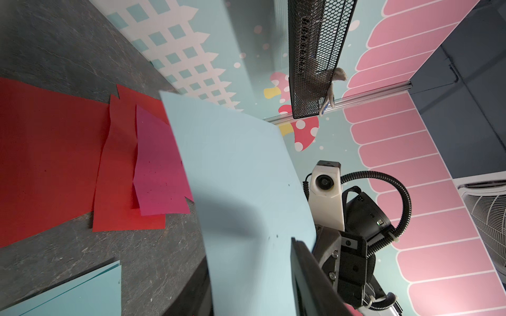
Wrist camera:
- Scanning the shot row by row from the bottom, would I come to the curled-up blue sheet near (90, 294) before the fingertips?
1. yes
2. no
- 1
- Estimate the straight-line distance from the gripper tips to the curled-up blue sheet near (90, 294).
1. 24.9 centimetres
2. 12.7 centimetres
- 1
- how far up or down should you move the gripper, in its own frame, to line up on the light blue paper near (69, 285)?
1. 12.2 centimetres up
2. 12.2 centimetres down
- 2
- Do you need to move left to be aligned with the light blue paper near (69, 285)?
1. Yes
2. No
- 1
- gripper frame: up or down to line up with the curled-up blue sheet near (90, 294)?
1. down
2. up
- 1
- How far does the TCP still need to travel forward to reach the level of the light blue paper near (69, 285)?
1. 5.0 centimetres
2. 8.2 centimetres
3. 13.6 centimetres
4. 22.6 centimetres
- 1
